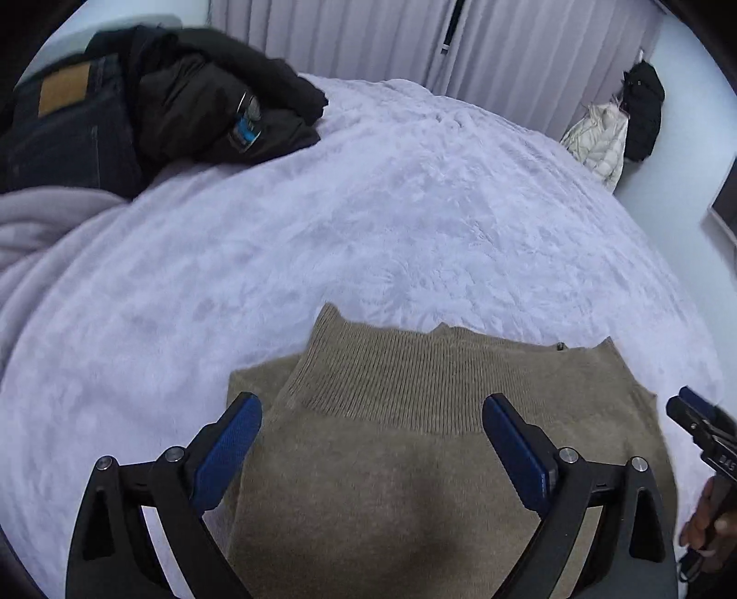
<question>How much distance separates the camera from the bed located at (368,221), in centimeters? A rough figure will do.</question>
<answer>It's roughly 30 cm from the lens.</answer>
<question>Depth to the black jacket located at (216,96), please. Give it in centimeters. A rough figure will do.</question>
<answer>That's 25 cm.</answer>
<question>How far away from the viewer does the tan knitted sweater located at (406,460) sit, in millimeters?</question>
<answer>About 160 mm.</answer>
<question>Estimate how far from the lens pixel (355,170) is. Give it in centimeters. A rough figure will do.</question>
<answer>Approximately 37 cm.</answer>
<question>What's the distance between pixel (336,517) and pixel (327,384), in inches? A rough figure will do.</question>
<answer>Roughly 3 in in a straight line.</answer>
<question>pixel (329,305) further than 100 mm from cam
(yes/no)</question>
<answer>Yes.</answer>
